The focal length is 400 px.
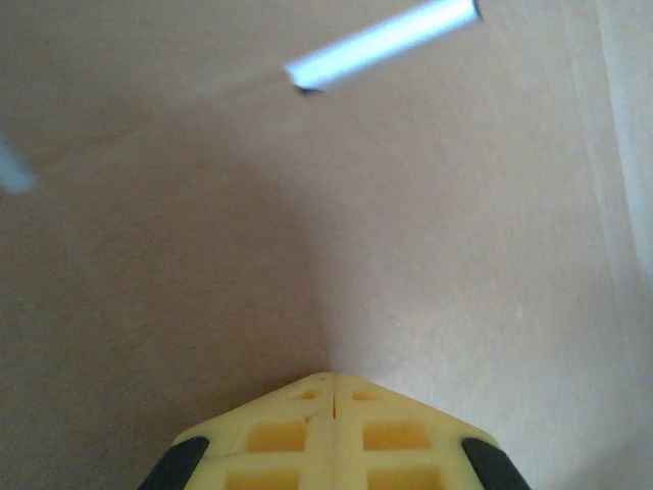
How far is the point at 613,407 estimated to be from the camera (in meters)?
0.17

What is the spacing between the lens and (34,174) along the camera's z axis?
0.07 meters

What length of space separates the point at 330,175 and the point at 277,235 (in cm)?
1.9

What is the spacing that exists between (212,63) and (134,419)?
0.07m

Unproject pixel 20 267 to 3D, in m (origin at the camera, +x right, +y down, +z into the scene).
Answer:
(-0.051, 0.003, 0.067)

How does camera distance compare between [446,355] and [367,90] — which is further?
[446,355]

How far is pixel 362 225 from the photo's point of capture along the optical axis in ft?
0.32

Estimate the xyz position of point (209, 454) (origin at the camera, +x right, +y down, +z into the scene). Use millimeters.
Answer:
(-17, 31, 60)

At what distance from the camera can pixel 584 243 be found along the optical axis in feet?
0.47

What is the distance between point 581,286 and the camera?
0.481ft

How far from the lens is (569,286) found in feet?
0.47

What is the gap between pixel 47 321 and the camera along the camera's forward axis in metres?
0.07

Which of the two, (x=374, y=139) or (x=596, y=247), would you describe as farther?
(x=596, y=247)

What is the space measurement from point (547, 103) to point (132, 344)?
13.3 cm

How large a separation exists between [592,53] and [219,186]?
0.13 m

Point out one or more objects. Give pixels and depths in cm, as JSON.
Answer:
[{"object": "slit", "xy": [383, 41], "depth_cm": 9.5}]

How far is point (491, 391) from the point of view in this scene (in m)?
0.13

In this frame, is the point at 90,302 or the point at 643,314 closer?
the point at 90,302
